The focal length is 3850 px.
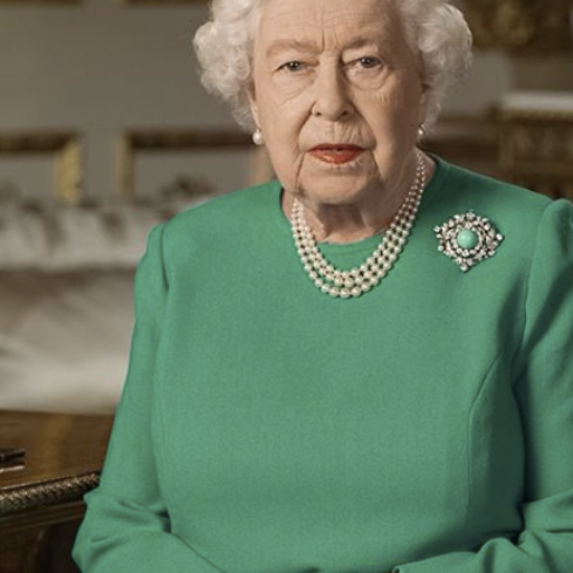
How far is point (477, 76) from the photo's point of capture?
1076 centimetres

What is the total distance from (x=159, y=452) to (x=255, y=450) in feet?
0.57

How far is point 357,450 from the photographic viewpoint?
3982 mm

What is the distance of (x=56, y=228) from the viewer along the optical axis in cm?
847

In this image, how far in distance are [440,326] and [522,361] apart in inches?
3.7

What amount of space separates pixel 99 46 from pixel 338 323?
611cm

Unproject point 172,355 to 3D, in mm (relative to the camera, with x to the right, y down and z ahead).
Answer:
(-124, 76, 4211)

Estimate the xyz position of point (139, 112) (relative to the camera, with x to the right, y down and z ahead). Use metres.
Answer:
(-0.40, -0.47, 10.34)

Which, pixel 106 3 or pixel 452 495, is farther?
pixel 106 3

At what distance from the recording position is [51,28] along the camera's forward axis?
32.8 feet

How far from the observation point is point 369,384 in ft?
13.2

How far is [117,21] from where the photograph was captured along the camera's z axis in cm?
1023

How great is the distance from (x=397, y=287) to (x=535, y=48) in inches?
245

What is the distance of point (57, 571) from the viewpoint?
14.2ft

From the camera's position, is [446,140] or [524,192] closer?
[524,192]

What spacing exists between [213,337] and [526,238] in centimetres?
36

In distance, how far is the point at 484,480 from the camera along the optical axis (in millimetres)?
3963

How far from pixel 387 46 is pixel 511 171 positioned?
5.28 meters

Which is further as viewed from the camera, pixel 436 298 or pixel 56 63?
pixel 56 63

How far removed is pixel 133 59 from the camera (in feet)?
33.8

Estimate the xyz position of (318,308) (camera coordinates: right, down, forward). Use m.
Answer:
(0.03, 0.02, 4.15)
